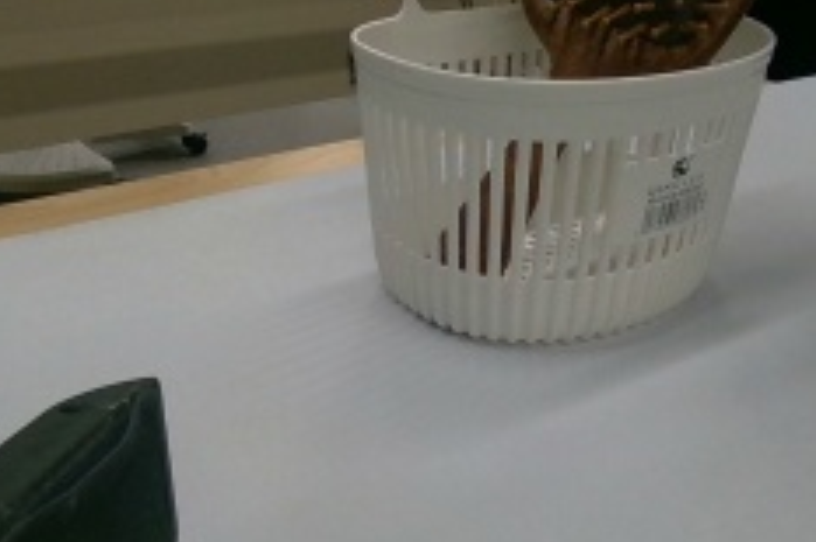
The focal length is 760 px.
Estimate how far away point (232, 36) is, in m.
1.366
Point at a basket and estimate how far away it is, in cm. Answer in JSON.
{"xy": [551, 183], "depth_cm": 24.8}
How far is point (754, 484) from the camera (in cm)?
23.1
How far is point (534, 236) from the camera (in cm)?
26.1
